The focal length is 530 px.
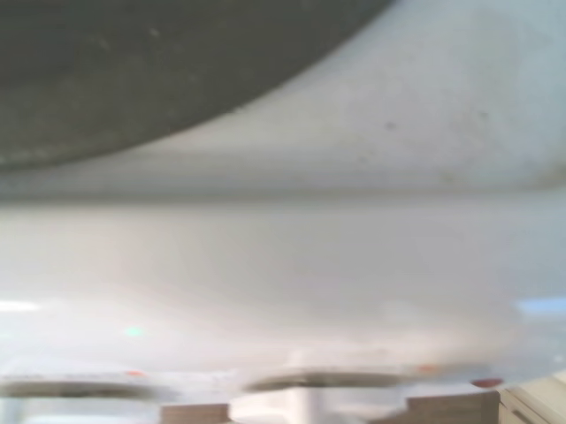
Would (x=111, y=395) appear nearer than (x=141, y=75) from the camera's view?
No

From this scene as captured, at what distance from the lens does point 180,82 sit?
97 mm

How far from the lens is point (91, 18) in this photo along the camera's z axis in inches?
3.95

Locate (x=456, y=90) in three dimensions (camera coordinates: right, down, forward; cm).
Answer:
(3.3, -2.5, 10.6)

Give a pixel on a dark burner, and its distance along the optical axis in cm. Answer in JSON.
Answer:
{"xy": [133, 71], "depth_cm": 9.7}

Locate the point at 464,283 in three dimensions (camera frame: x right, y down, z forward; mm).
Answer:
(34, 14, 105)

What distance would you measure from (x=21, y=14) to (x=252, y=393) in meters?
0.108

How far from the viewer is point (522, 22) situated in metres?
0.106

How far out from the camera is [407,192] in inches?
4.15

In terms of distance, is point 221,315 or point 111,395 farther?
point 111,395

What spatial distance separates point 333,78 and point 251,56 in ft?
0.056

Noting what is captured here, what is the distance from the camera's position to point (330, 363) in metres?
0.118

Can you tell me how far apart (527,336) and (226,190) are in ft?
0.227

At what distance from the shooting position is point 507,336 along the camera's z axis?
110 millimetres

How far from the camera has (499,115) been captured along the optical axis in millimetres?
107

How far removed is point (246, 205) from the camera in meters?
0.098

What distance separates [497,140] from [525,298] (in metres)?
0.032
